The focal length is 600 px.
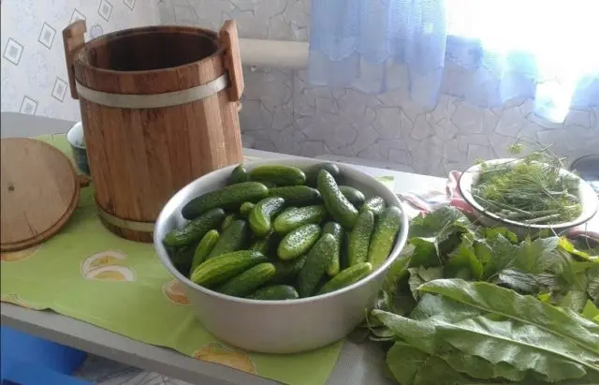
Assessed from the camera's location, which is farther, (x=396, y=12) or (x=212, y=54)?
(x=396, y=12)

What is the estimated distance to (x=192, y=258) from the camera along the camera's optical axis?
578 millimetres

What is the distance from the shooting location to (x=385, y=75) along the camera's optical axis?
4.18 ft

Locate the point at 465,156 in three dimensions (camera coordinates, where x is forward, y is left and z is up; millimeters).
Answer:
(1353, -377, 81)

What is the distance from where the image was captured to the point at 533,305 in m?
0.51

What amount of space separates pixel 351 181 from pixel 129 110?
10.0 inches

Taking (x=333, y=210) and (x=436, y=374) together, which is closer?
(x=436, y=374)

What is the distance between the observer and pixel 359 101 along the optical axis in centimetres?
139

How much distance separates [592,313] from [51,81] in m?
0.65

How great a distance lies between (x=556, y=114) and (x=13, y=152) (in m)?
1.09

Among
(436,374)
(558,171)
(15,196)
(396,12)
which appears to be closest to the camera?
(15,196)

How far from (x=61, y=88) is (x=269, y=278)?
481 mm

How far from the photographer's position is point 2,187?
1.08 feet

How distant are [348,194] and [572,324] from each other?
25 cm

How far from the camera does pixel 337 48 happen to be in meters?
1.25

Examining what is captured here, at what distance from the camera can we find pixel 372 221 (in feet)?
1.92

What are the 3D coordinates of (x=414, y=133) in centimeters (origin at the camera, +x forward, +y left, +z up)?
(138, -27, 14)

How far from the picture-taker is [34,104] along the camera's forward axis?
2.09 feet

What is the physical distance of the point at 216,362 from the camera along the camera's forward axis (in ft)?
1.81

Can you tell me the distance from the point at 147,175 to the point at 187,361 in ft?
0.70

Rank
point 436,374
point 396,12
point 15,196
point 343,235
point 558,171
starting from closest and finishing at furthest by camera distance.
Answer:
point 15,196 < point 436,374 < point 343,235 < point 558,171 < point 396,12

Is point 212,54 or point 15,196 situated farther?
point 212,54

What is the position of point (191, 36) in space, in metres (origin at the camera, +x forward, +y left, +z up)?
(0.73, 0.13, 0.19)
